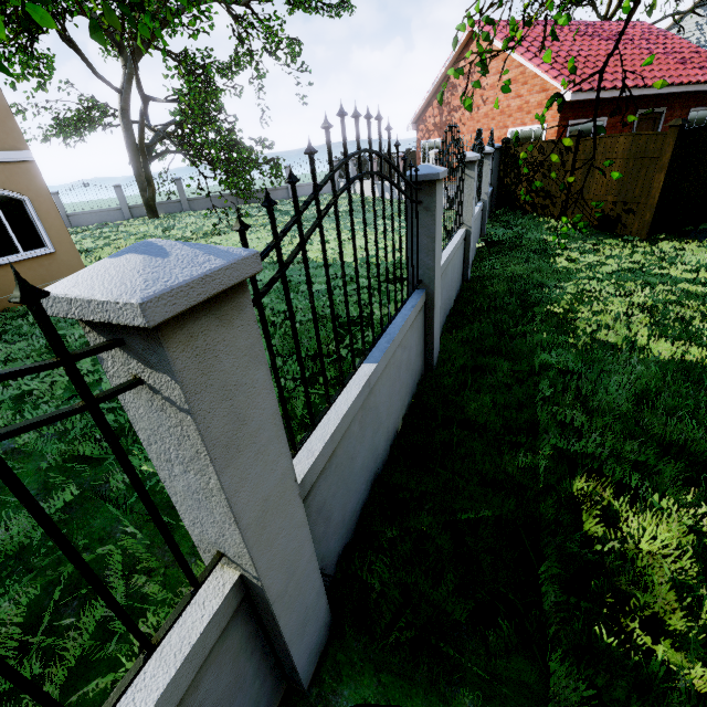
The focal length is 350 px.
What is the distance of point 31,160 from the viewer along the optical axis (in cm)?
873

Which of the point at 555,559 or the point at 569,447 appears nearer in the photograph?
the point at 555,559

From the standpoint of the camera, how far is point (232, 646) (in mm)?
1610

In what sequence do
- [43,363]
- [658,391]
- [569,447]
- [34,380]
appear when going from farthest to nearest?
[34,380] > [658,391] > [569,447] > [43,363]

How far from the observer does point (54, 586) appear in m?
2.79

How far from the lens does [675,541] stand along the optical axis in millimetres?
2449

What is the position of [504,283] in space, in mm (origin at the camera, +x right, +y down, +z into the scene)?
(3168, -1474, 7426)

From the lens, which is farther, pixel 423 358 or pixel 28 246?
pixel 28 246

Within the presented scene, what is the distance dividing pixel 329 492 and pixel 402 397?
1.82 m

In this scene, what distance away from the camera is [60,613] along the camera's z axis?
2.61 meters

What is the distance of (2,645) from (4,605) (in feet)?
2.12

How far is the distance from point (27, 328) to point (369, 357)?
8072 mm

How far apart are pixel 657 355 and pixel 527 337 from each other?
1567 mm

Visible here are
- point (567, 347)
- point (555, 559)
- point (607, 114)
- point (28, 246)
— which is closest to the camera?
point (555, 559)

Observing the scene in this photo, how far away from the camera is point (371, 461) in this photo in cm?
323

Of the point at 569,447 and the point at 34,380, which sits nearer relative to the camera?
the point at 569,447

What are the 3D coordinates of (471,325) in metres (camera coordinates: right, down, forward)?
(1.99, -0.48, 5.96)

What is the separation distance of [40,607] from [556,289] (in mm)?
8340

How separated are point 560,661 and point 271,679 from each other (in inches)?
68.2

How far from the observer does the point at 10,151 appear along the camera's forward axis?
8.34 metres

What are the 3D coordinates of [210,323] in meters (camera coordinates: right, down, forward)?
(-0.45, -0.10, 1.11)

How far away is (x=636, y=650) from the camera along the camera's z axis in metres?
2.01

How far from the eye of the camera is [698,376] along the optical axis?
4340mm
